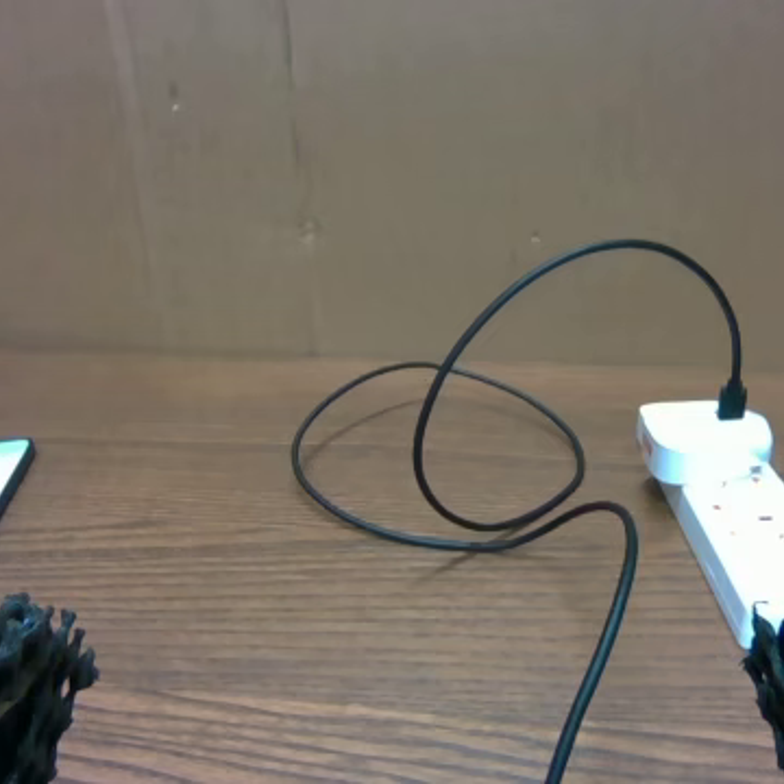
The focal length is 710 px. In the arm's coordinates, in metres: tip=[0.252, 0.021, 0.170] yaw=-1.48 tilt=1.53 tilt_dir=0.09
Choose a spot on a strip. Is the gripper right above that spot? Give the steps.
Strip: at (758, 530)
Going straight down, the gripper lands: below the picture
Gap right in the picture ≈ 0.167 m
Gap up in the picture ≈ 0.225 m
Picture right, in the arm's axes = (cos(yaw), sin(yaw)) = (cos(-1.48), sin(-1.48)) = (0.091, -0.996)
Picture up, in the arm's axes = (-sin(yaw), cos(yaw)) = (0.996, 0.091)
Move = gap right * picture right + gap up * picture up = 0.167 * (0.091, -0.996) + 0.225 * (0.996, 0.091) = (0.239, -0.146) m
New position = tip + move = (0.252, 0.021) + (0.239, -0.146) = (0.491, -0.125) m
Distance to move = sqrt(0.239^2 + (-0.146)^2) = 0.280 m
Lined up (within 0.02 m)? 0.280 >= 0.02, so no
